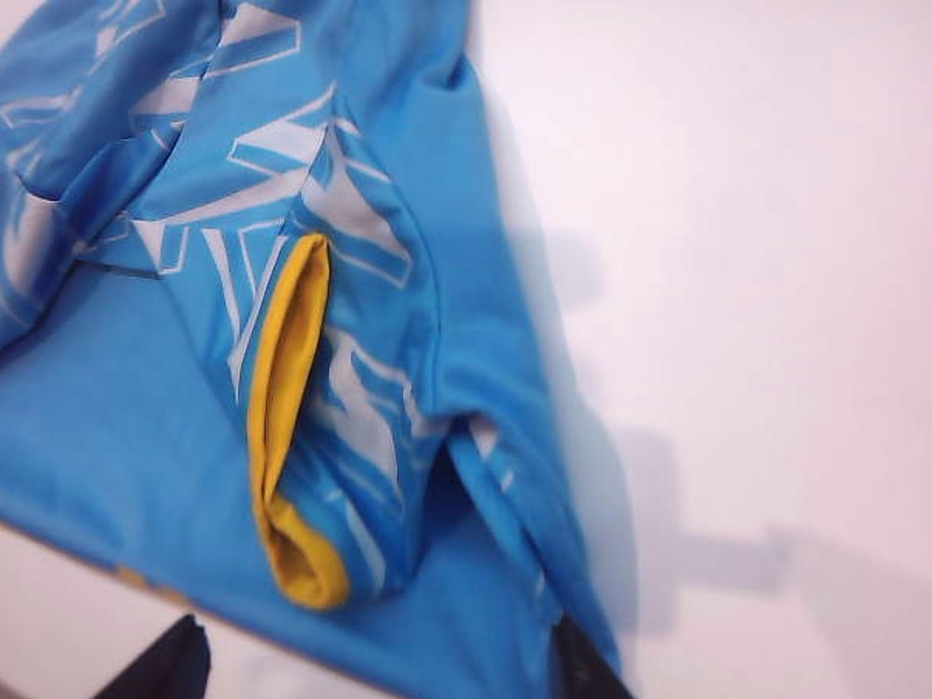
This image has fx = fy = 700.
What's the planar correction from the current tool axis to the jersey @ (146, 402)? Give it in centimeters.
left 13.2, down 9.9
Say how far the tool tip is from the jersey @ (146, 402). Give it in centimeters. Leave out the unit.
26.0
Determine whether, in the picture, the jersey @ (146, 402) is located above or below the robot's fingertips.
above
